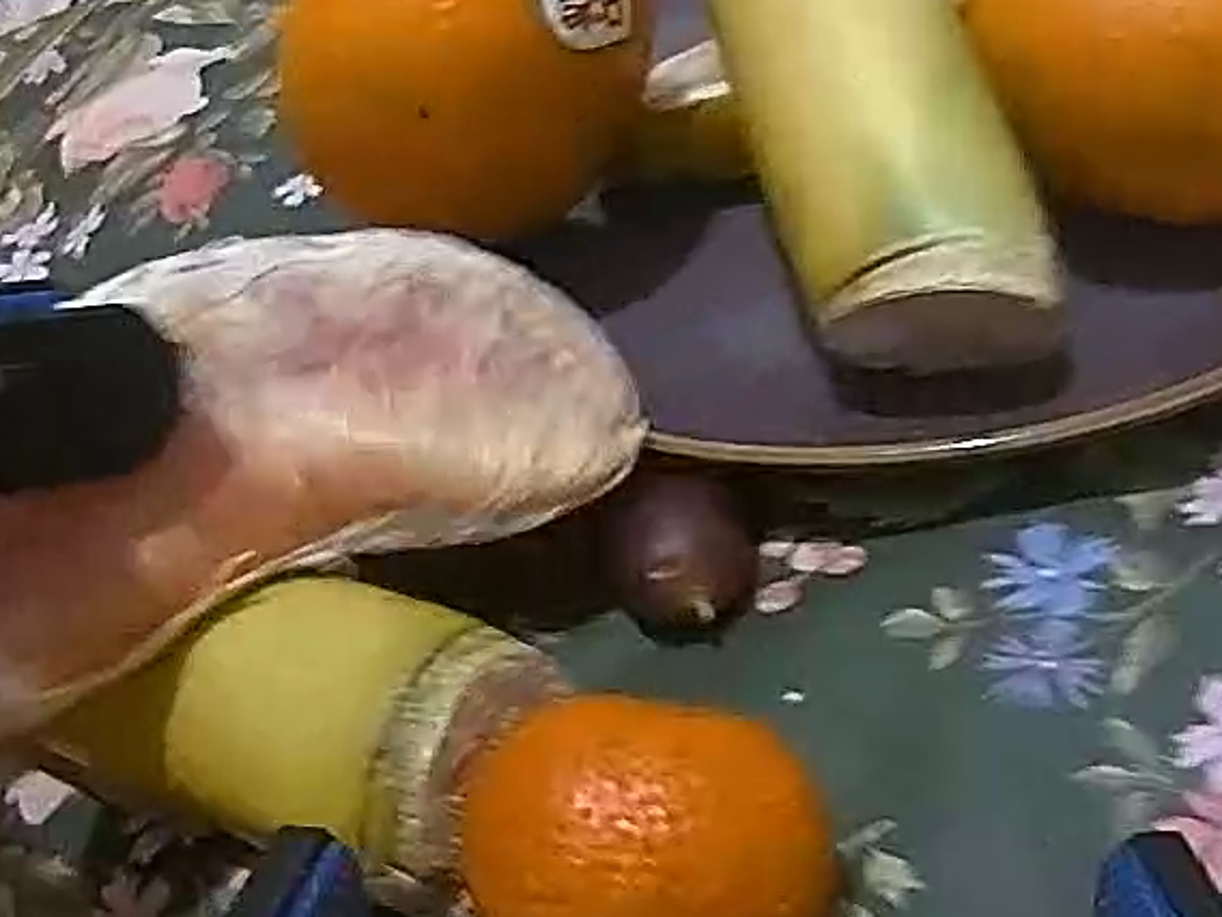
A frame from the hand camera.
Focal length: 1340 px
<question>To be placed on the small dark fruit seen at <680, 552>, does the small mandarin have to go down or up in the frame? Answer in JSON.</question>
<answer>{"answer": "up"}</answer>
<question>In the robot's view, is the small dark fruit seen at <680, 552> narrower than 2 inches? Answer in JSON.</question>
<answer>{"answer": true}</answer>
